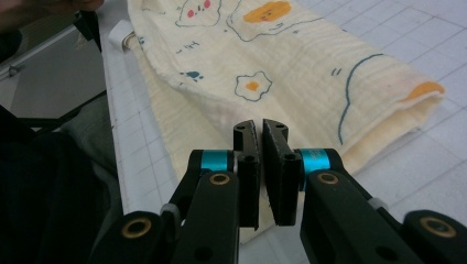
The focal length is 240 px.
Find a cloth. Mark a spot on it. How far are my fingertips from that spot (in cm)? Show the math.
Where the fingertips would meet: pixel (251, 150), depth ≈ 11.2 cm
Cloth: pixel (286, 61), depth ≈ 16.9 cm
Ahead = object depth - fingertip depth = 16.9 - 11.2 = 5.7 cm
Right of the fingertips ≈ 2.9 cm
Down from the fingertips ≈ -5.9 cm
Straight-line distance = √(ahead² + right² + down²) = √(5.7² + 2.9² + (-5.9)²) = 8.7 cm
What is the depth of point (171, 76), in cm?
19.4
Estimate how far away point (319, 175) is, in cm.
7.1
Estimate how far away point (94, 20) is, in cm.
36.9
